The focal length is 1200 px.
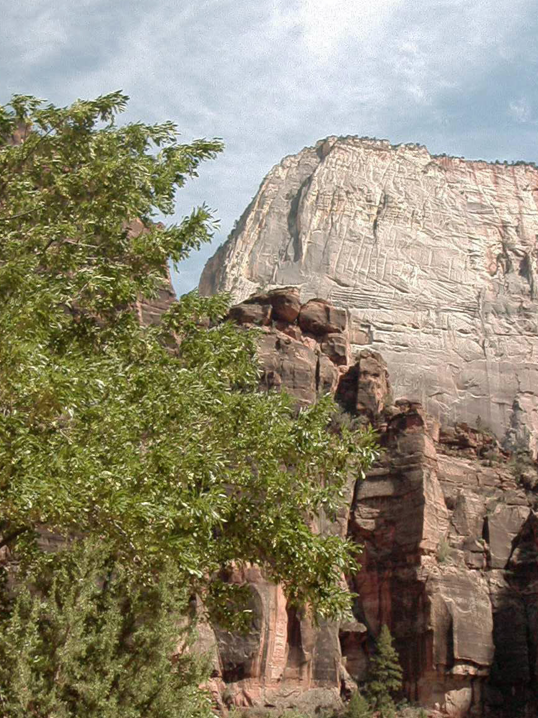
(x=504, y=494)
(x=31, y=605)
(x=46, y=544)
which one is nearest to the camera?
(x=31, y=605)

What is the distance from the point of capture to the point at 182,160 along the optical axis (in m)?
15.6

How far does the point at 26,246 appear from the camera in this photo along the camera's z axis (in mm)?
13881

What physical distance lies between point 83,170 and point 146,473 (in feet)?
14.1

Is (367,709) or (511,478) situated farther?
(511,478)

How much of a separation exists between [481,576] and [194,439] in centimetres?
5081

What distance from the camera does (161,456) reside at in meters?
12.0

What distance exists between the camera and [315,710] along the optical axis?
54.4m

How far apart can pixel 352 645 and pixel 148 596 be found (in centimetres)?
5052

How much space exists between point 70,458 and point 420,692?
49.2 meters

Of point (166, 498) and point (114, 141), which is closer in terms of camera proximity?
point (166, 498)

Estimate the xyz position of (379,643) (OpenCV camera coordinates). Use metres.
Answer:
(5.43, 14.00, 58.13)

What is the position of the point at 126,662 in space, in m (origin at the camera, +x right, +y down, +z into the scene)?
(-1.20, 2.55, 10.04)

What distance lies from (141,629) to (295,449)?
4.06m

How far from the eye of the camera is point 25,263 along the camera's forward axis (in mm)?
12770

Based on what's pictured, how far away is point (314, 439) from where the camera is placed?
13.8 metres

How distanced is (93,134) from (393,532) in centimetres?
4869

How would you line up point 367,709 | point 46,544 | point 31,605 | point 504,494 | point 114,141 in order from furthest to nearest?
point 504,494
point 367,709
point 46,544
point 114,141
point 31,605

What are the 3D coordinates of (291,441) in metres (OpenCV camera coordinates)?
(0.25, 0.94, 13.62)

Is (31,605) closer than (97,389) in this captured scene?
Yes

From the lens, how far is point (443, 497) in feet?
211

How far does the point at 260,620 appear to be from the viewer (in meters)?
52.9

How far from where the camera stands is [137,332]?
14.6 metres
